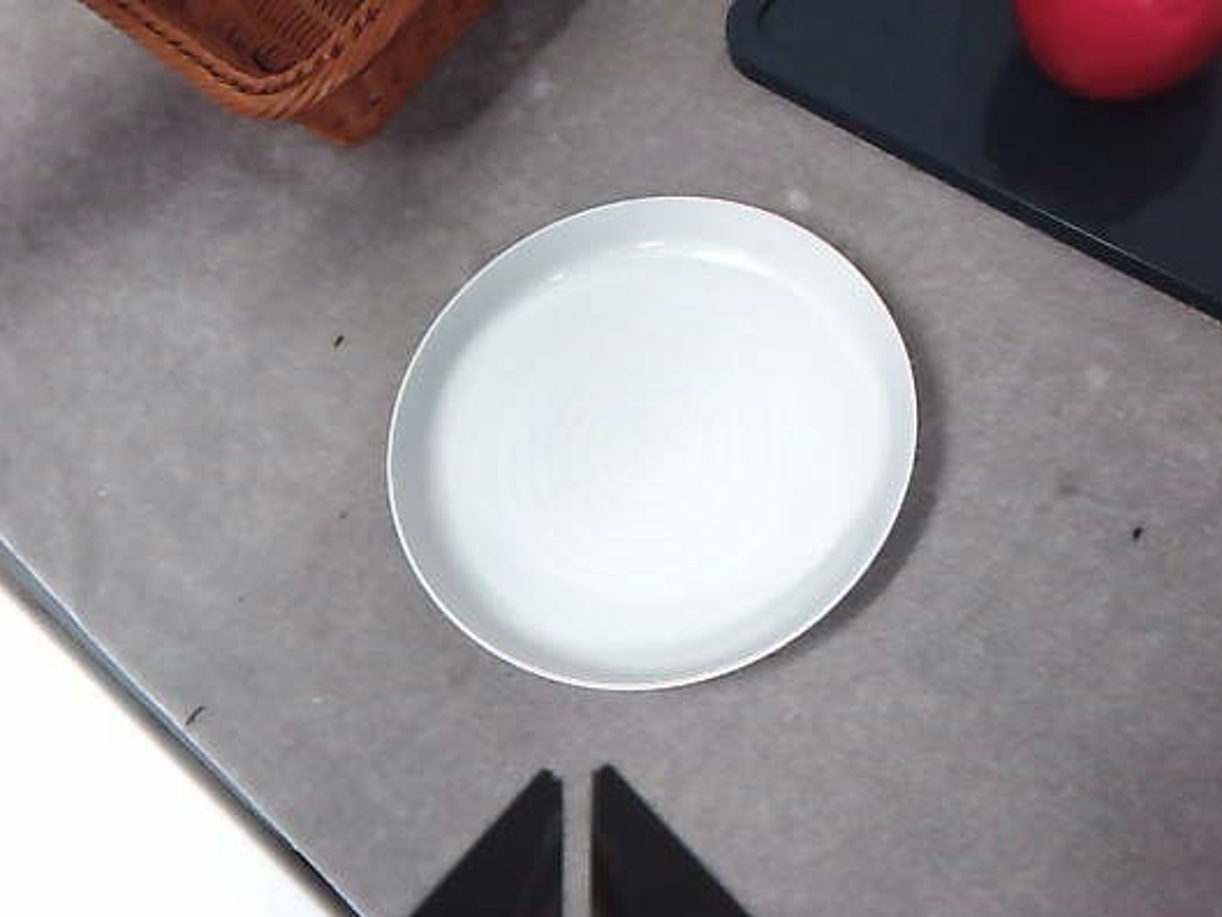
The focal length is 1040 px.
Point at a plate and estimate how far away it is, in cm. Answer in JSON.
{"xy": [651, 443], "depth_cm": 37.5}
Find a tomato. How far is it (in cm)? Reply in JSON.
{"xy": [1132, 38], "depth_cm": 32.9}
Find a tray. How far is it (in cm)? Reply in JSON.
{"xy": [924, 105], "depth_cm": 39.1}
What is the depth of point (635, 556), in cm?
36.3
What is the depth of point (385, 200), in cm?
44.4
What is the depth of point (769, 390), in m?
0.370
